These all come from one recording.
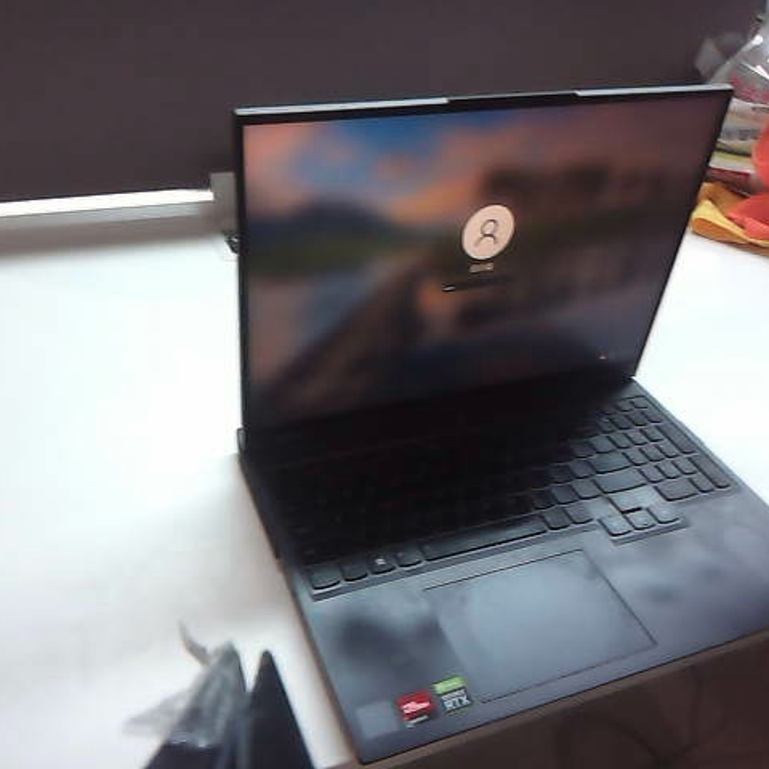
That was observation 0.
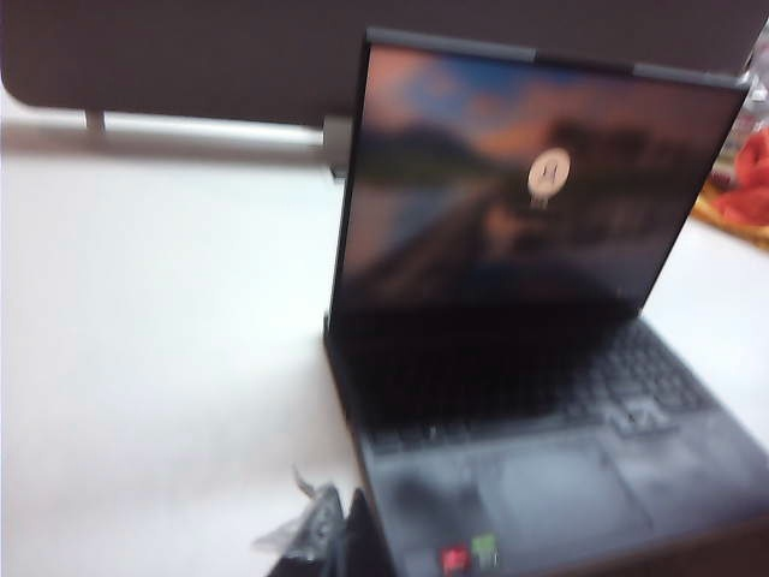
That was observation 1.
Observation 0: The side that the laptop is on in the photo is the right.
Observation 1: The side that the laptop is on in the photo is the right.
